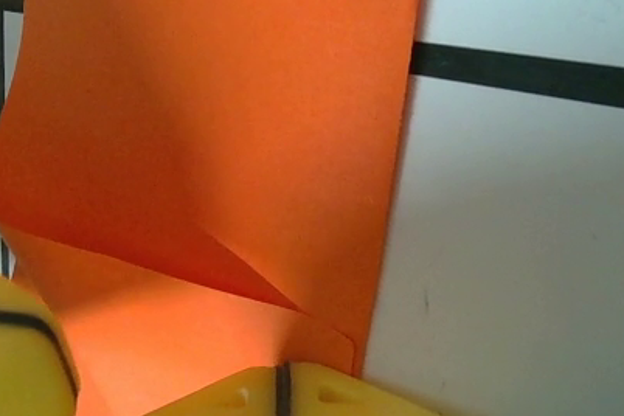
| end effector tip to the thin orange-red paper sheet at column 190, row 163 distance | 0.041 m |
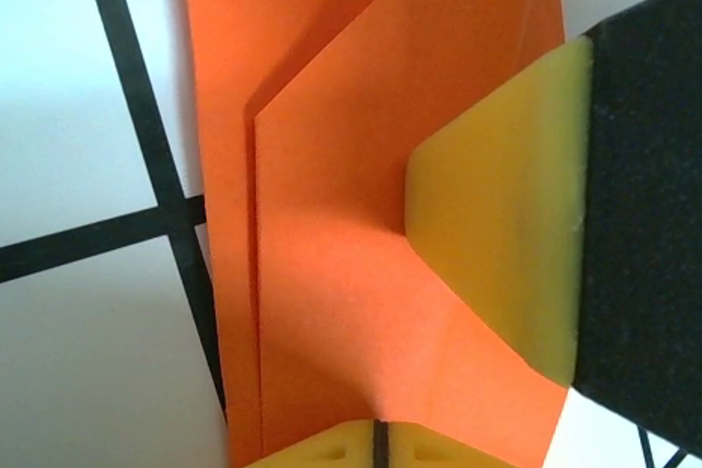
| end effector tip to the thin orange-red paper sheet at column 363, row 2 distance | 0.074 m |
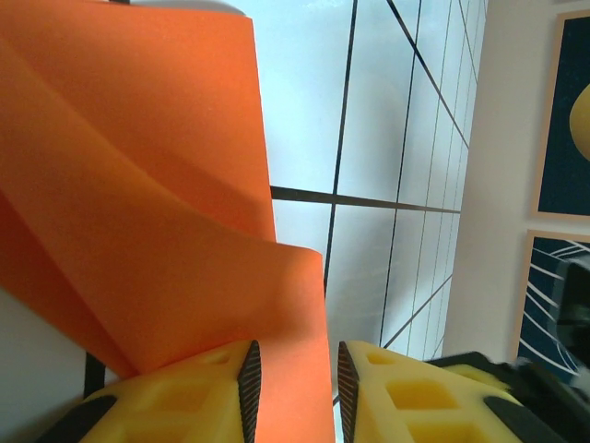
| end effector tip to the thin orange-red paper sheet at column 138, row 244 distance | 0.050 m |
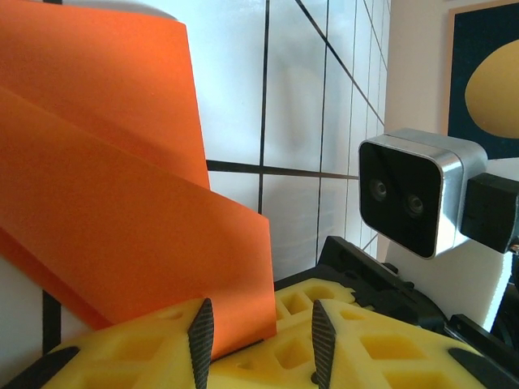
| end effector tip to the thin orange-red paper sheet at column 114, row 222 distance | 0.048 m |
